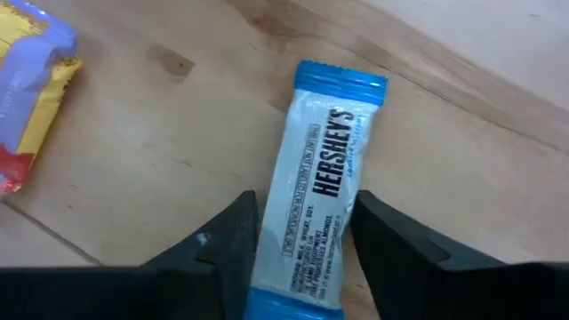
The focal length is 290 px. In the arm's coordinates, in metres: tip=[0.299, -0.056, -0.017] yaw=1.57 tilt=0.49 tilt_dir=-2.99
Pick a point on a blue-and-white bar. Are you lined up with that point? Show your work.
Blue-and-white bar: at (320, 190)
Where the gripper would land: (311, 207)
Error right in the picture ≈ 0.003 m
Error up in the picture ≈ 0.006 m
Picture right, in the arm's axes = (cos(yaw), sin(yaw)) = (cos(1.57), sin(1.57)) = (0.001, 1.000)
Picture up, in the arm's axes = (-sin(yaw), cos(yaw)) = (-1.000, 0.001)
Move = error right × picture right + error up × picture up = 0.003 × (0.001, 1.000) + 0.006 × (-1.000, 0.001) = (-0.006, 0.003) m
Goal = tip + move = (0.299, -0.056) + (-0.006, 0.003) = (0.293, -0.053) m
Distance to move = √((-0.006)² + 0.003²) = 0.007 m
Lined up (within 0.02 m)? 0.007 < 0.02, so yes
